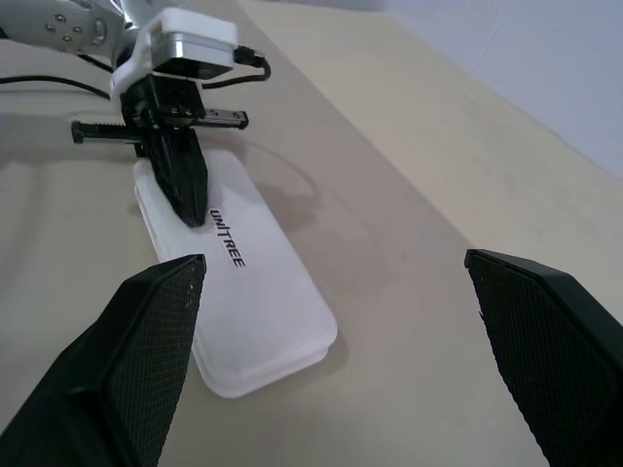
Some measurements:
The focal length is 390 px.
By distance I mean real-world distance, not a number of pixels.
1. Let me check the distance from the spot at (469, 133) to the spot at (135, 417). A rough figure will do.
613mm
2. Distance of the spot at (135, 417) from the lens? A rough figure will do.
62mm
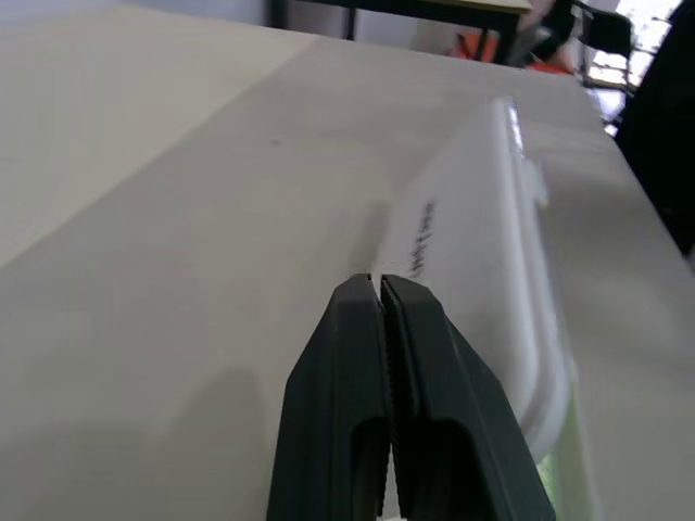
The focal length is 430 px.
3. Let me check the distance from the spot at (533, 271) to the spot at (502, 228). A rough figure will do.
20mm
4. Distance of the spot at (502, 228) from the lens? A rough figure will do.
127mm
